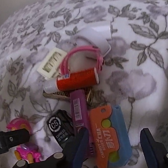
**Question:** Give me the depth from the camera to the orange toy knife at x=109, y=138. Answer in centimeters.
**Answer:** 12.5

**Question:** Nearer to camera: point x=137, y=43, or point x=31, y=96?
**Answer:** point x=137, y=43

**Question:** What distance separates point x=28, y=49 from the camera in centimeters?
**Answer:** 31.0

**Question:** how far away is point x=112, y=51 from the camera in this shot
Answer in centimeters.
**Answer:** 20.3

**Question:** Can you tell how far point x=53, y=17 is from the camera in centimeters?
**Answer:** 34.7

